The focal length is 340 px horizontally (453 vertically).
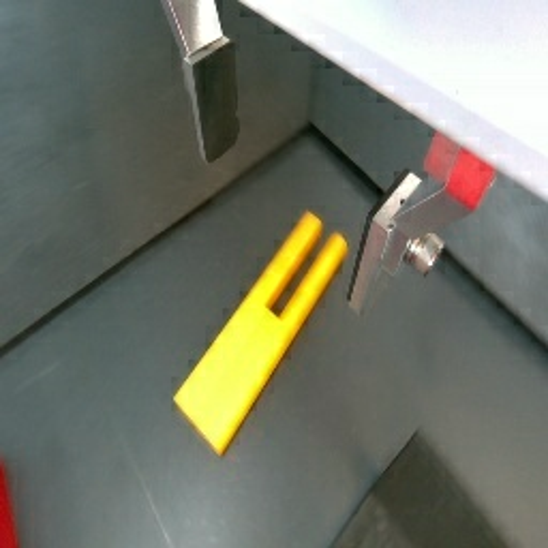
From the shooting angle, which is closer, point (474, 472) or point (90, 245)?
point (474, 472)

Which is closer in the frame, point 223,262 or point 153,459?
point 153,459

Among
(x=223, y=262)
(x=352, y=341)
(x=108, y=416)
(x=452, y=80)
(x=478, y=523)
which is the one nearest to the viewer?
(x=452, y=80)

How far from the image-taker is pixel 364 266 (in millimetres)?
116

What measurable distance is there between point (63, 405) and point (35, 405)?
1.8cm

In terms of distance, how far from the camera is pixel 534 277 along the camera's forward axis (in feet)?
0.769

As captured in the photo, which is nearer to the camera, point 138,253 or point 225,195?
point 138,253

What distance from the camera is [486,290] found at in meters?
0.260

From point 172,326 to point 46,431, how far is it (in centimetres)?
9.2

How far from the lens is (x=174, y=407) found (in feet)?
0.720

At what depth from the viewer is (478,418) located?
8.60 inches

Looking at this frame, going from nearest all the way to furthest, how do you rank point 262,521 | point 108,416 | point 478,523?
1. point 478,523
2. point 262,521
3. point 108,416

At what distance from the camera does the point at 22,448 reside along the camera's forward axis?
0.681 ft

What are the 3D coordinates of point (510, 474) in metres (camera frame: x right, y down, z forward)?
(0.150, 0.093, 0.204)

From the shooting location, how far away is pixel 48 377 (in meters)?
0.227

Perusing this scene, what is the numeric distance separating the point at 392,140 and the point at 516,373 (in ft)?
0.539

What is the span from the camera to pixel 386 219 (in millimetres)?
103

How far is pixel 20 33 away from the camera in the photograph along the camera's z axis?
217 millimetres

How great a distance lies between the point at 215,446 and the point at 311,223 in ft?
0.473

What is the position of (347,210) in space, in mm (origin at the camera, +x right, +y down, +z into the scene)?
(71, -42, 295)

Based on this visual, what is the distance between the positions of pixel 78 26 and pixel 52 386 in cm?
18.8

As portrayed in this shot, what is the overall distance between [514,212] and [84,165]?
0.315 metres

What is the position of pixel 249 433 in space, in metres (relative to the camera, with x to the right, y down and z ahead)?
(-0.012, 0.077, 0.213)
